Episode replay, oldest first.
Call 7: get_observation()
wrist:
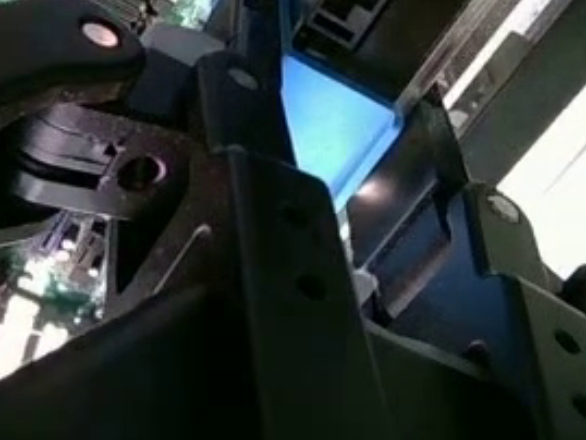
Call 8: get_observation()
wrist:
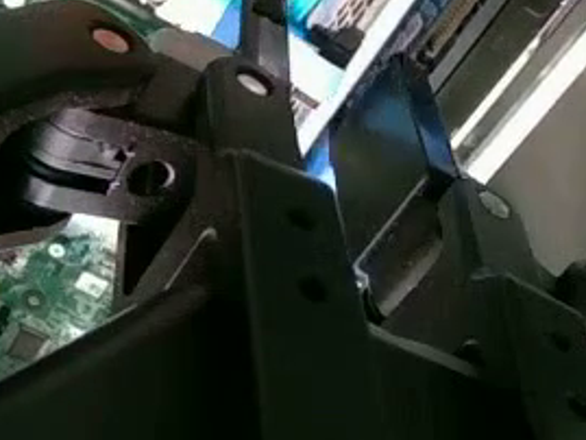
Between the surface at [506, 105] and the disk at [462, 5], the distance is 2.8 centimetres.
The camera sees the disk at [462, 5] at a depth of 18.5 centimetres.
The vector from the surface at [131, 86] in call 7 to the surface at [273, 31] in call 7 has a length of 3.2 centimetres.
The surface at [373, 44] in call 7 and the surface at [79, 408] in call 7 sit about 9.4 centimetres from each other.
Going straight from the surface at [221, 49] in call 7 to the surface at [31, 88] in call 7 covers 3.5 centimetres.
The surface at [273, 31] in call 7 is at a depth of 13.2 centimetres.
